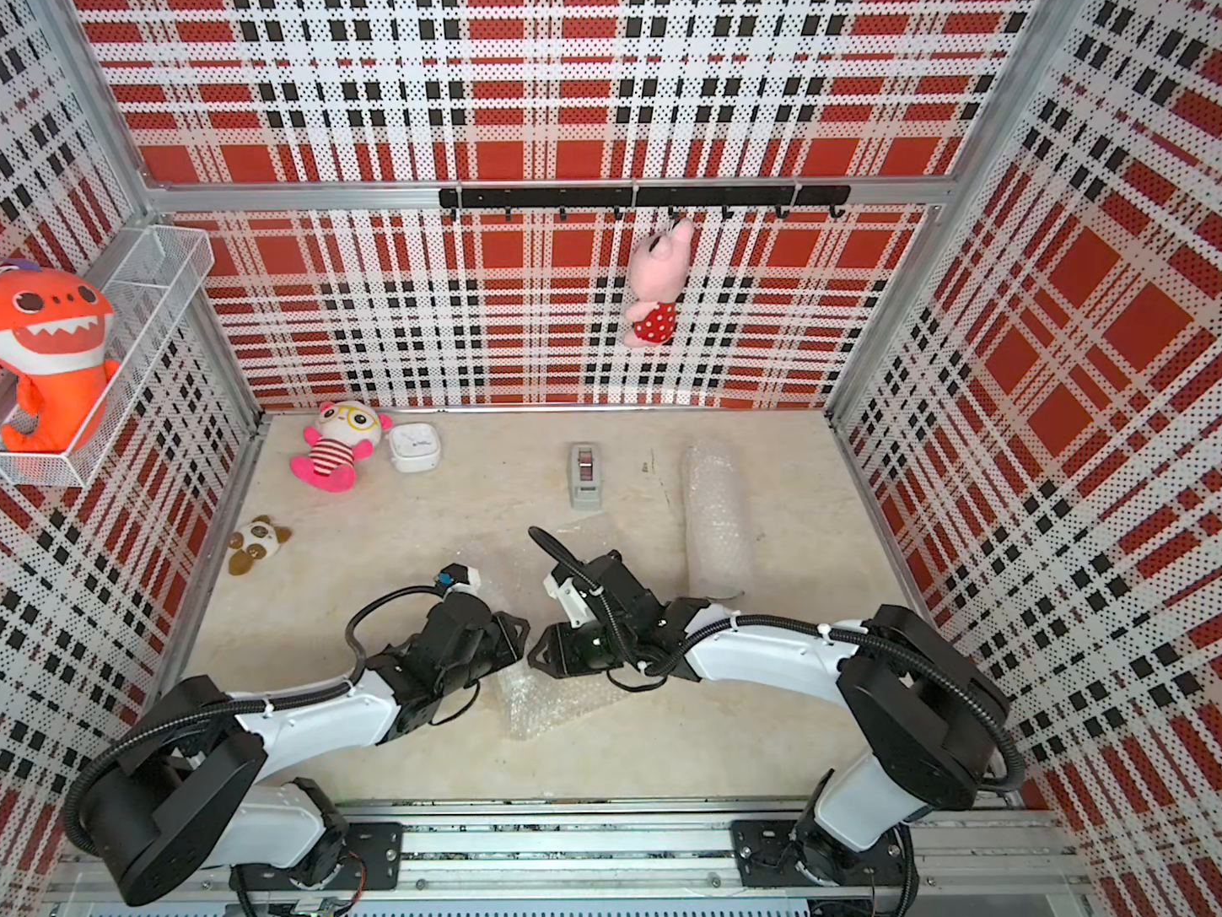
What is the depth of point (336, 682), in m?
0.570
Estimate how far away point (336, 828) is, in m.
0.651
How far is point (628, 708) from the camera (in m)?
0.871
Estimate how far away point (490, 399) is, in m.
1.284
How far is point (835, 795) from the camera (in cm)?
61.2
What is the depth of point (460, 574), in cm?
82.4
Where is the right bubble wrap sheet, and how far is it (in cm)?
(718, 546), 93.6 cm
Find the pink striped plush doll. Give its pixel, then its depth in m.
(345, 433), 1.118 m
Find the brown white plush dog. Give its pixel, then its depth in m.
(259, 539), 1.011 m
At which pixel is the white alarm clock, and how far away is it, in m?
(416, 445), 1.141 m
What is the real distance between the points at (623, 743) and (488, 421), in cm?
65.0
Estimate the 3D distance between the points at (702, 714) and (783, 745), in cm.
11.0
